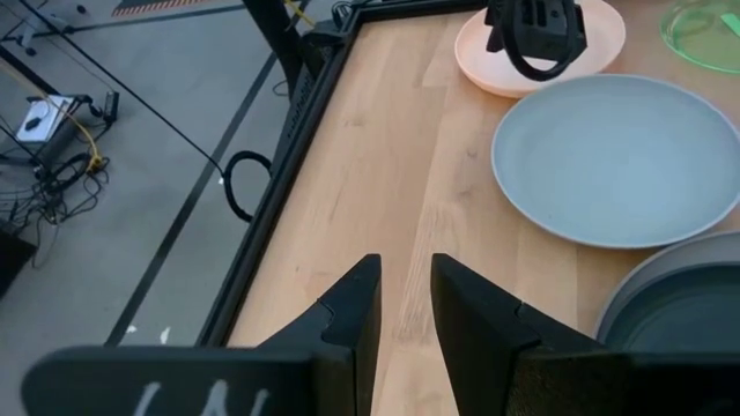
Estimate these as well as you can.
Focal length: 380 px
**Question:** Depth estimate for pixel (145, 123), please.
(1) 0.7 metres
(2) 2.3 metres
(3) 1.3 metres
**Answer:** (2)

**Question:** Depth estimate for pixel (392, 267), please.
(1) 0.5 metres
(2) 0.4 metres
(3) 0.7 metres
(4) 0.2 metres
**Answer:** (2)

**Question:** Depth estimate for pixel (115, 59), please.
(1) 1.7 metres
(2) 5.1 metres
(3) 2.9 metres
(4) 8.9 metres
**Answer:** (3)

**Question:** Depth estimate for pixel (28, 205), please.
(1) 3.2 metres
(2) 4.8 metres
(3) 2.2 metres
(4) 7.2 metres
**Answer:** (3)

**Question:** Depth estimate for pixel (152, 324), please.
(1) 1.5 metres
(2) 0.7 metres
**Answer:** (1)

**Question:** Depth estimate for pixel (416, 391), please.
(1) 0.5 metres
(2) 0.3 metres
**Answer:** (2)

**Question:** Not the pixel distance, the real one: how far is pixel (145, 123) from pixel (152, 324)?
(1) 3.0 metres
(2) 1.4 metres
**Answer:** (2)

